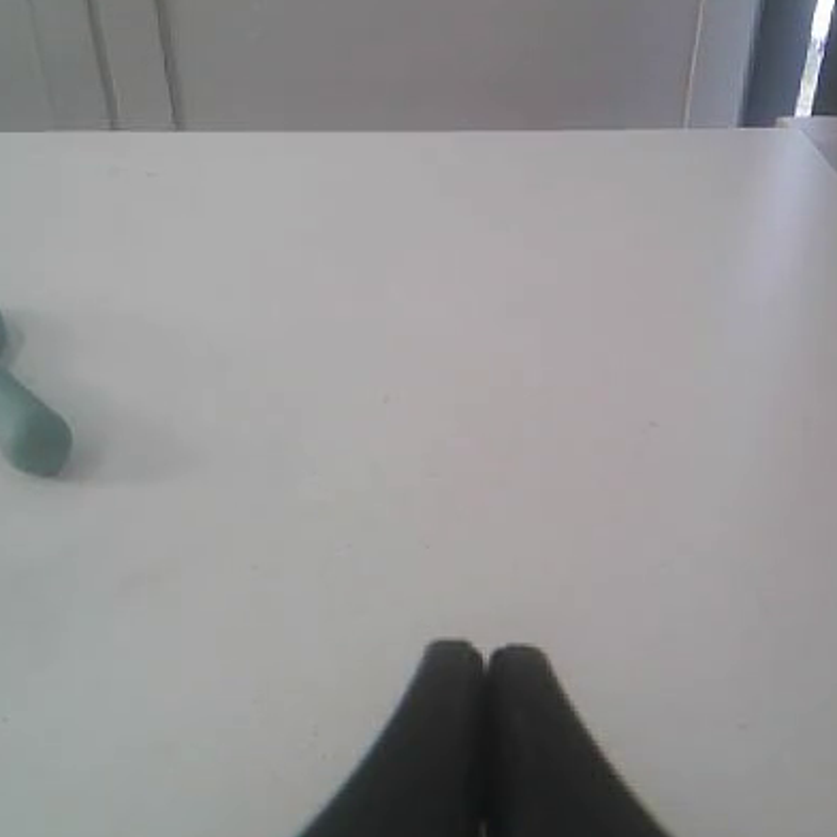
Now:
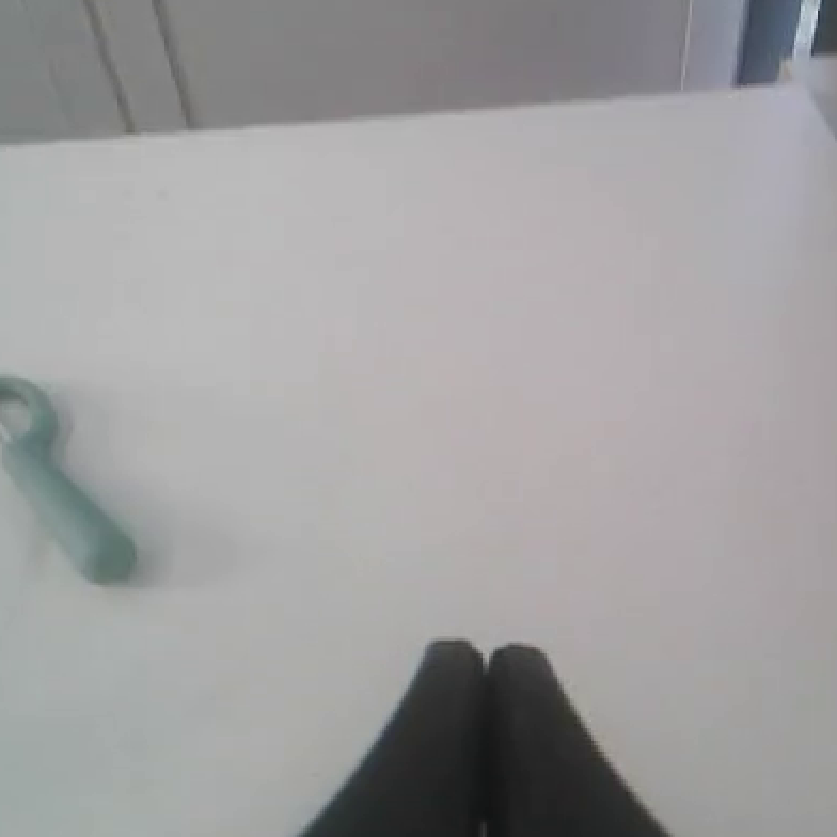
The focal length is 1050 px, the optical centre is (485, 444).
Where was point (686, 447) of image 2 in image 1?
[685, 394]
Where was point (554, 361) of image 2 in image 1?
[547, 319]
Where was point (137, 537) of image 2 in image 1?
[74, 435]
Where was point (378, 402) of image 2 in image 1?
[357, 341]
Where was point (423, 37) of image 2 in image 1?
[434, 95]
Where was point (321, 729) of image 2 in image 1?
[255, 616]
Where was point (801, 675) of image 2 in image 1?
[813, 595]
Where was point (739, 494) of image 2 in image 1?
[743, 435]
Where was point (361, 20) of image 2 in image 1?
[375, 74]
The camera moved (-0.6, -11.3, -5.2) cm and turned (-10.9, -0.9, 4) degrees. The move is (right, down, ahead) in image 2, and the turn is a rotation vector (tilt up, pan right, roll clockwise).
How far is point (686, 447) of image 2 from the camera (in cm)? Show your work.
Same point in image 1: (685, 394)
Lens distortion: small
Without the rotation = (685, 394) rotated by (10.9, 0.9, -4) degrees = (697, 174)
Parallax in y = 174 - 447 = -273 px
Pixels from centre = 174 - 444 = -270 px
Depth = (focal length · move down - pixels from centre · move ahead) / parallax = (1050 · (-11.3) - (-270) · (-5.2)) / (-273) = (-11865 - 1404) / (-273) = -13269 / (-273) = 48.6 cm
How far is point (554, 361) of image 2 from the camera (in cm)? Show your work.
Same point in image 1: (547, 319)
Lens distortion: small
Without the rotation = (547, 319) rotated by (10.9, 0.9, -4) degrees = (550, 104)
Parallax in y = 104 - 361 = -257 px
Pixels from centre = 104 - 444 = -340 px
Depth = (focal length · move down - pixels from centre · move ahead) / parallax = (1050 · (-11.3) - (-340) · (-5.2)) / (-257) = (-11865 - 1768) / (-257) = -13633 / (-257) = 53.0 cm
